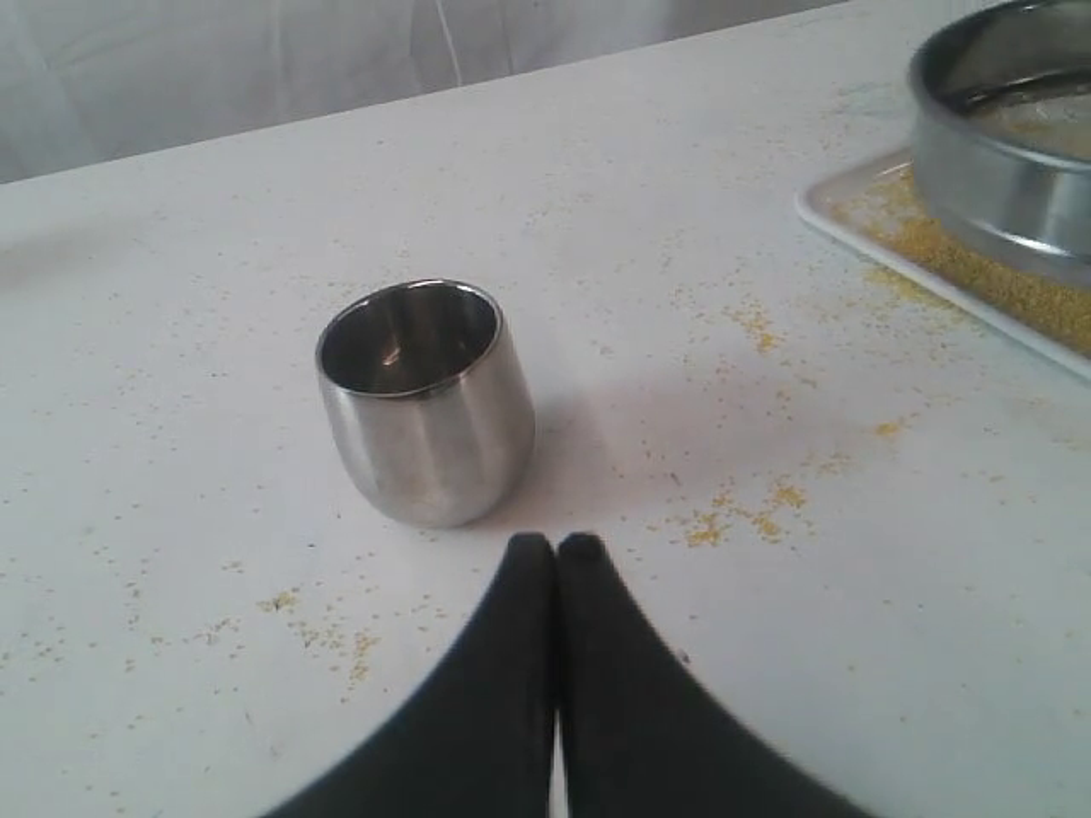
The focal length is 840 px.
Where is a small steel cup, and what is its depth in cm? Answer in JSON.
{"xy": [427, 396], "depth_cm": 26.8}
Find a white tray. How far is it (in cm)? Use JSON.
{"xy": [824, 203], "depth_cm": 46.4}
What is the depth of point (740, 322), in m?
0.393
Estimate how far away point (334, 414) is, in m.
0.284
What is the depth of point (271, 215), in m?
0.548
